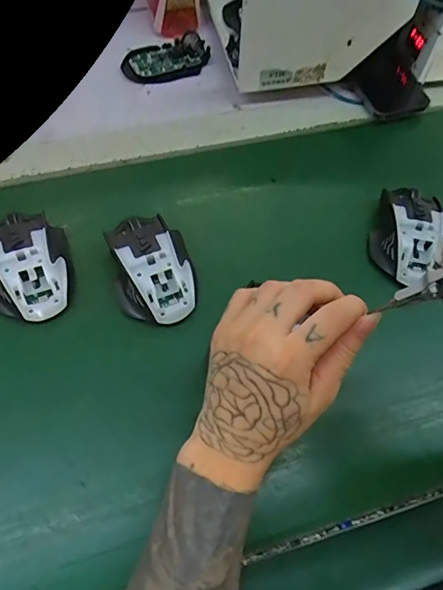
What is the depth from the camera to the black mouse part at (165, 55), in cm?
59.1
